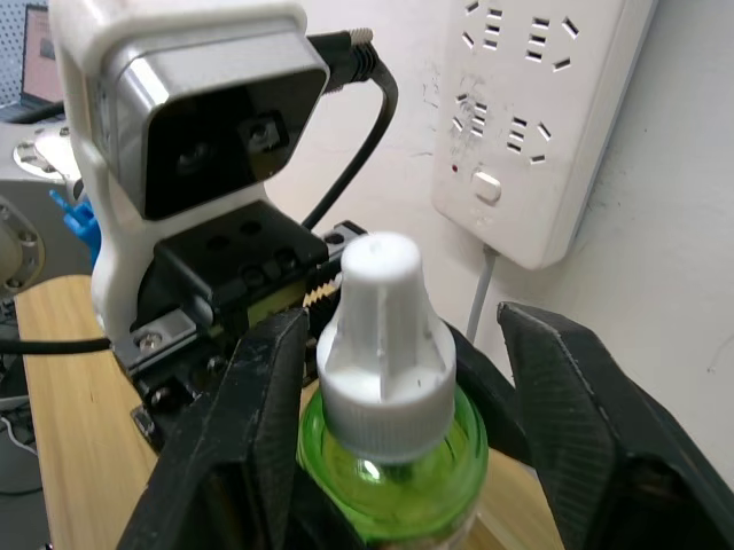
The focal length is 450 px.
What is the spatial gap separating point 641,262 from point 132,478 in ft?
1.186

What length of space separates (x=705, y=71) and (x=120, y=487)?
41.7cm

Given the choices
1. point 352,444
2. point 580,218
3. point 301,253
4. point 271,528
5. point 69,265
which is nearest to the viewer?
point 271,528

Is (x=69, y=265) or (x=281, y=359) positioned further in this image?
(x=69, y=265)

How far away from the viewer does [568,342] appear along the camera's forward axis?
7.5 centimetres

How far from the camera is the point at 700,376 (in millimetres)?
231

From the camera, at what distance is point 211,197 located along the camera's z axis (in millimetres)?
116

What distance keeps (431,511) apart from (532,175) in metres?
0.186

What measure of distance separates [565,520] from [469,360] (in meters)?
0.052

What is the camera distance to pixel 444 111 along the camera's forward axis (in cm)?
26.7

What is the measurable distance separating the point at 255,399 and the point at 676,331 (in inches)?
9.67

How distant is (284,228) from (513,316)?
0.068 metres

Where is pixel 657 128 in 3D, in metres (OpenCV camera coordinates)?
(0.134, -0.066, 0.201)

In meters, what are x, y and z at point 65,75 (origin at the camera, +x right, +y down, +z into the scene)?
(-0.059, -0.039, 0.087)

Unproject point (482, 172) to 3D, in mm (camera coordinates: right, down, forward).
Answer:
(68, -59, 259)

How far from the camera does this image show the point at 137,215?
109 millimetres

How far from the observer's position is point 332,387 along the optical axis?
0.300ft

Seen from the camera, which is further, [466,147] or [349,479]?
[466,147]

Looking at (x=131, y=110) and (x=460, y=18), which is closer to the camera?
(x=131, y=110)

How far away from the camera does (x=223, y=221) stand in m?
0.126

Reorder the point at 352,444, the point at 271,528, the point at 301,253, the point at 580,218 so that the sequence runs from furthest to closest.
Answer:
the point at 580,218
the point at 301,253
the point at 352,444
the point at 271,528

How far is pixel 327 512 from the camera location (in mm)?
91

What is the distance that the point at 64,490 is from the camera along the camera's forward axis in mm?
315
